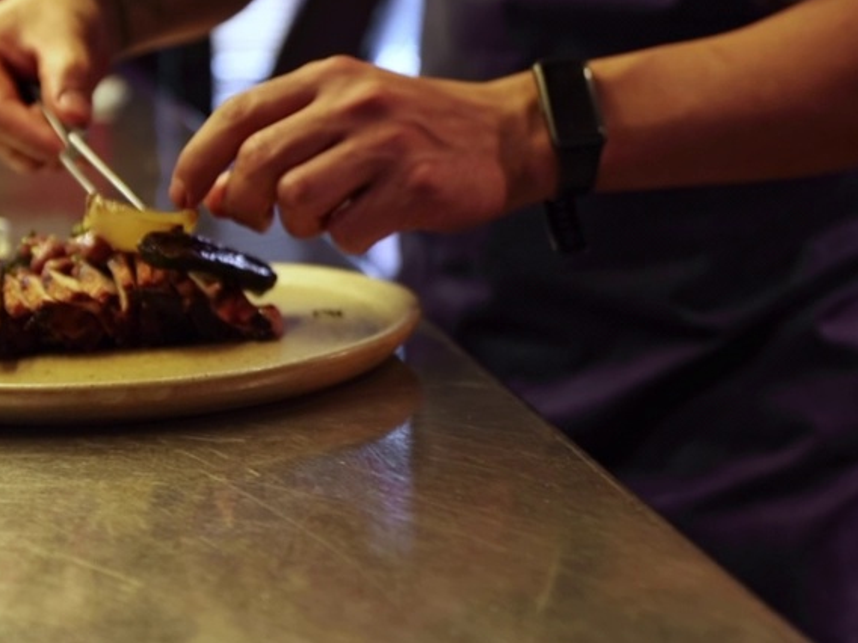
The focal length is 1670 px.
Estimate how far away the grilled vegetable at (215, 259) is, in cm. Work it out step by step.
Edge pixels: (141, 241), (277, 278)
True span ≈ 8.1 cm
Span in pixels = √((277 - 141)² + (278 - 241)²) = 141 px
Depth = focal length × true span / span in pixels = 1670 × 8.1 / 141 = 95.9 cm
